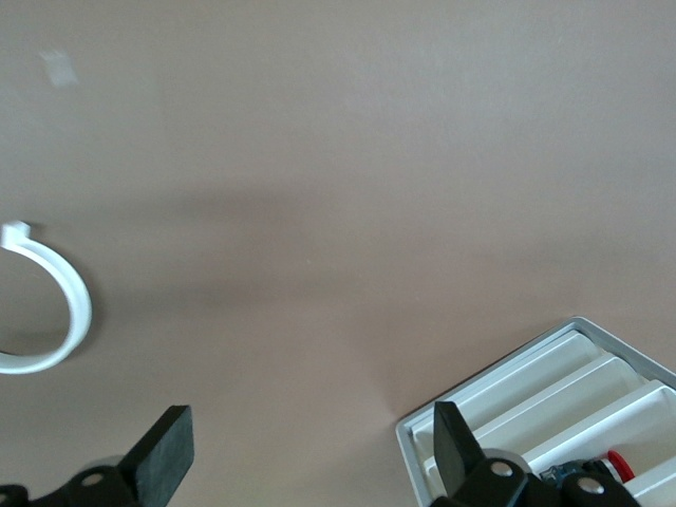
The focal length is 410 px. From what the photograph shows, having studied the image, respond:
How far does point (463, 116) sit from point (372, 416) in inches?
15.55

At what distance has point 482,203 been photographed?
47.6 cm

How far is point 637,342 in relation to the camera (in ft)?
1.79

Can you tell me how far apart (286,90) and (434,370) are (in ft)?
1.27

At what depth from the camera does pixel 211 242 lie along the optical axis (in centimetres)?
46.8

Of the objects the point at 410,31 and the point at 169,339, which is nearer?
the point at 410,31

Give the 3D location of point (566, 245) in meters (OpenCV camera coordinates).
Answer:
(0.276, -0.015, 0.499)

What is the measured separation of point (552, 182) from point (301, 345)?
35.9 cm

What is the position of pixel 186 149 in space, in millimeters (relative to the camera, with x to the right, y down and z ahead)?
(-166, -116, 436)

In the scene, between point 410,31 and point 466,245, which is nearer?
point 410,31

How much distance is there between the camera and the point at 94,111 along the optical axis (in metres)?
0.42

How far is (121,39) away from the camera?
0.40 m

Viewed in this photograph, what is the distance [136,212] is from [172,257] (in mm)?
62

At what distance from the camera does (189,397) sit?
0.52 meters

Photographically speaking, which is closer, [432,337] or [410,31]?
[410,31]

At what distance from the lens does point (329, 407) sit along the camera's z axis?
54.3 centimetres

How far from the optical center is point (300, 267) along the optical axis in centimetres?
48.4
